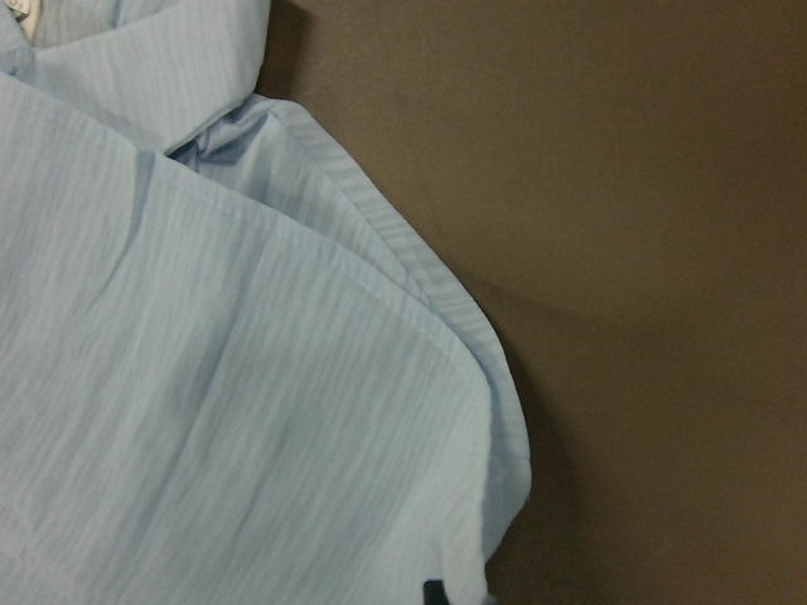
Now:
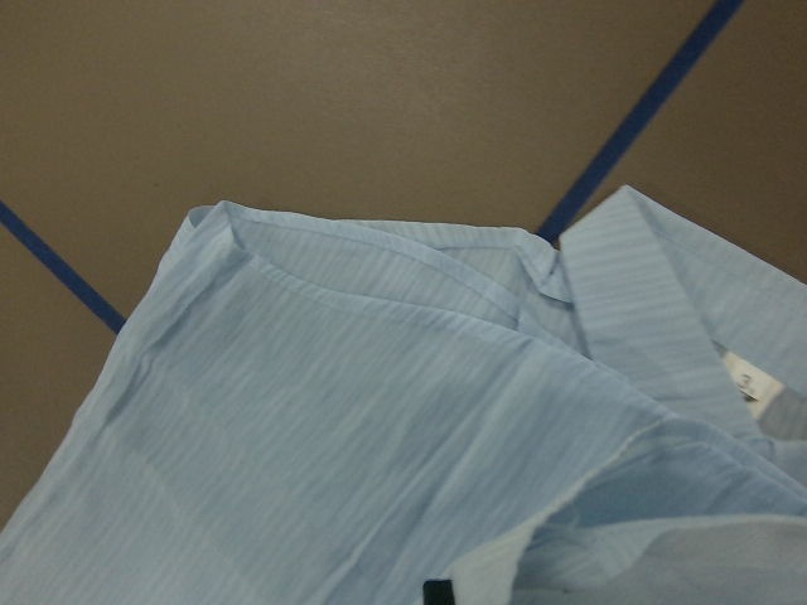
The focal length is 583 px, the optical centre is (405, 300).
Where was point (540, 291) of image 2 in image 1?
out of view
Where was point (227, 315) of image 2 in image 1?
out of view
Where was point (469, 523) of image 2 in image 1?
out of view
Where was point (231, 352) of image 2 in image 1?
out of view
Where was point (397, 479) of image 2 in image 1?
out of view
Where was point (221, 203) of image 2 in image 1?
out of view
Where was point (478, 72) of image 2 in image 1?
out of view
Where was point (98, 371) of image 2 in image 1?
out of view
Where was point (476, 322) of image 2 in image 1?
out of view
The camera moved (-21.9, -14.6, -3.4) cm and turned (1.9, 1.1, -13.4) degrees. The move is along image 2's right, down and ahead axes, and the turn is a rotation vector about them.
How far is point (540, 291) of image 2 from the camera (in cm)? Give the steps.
In image 1: out of view, so can't triangulate
Depth by eye: about 26.6 cm
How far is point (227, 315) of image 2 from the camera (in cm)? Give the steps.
In image 1: out of view, so can't triangulate
Depth by eye: about 30.7 cm
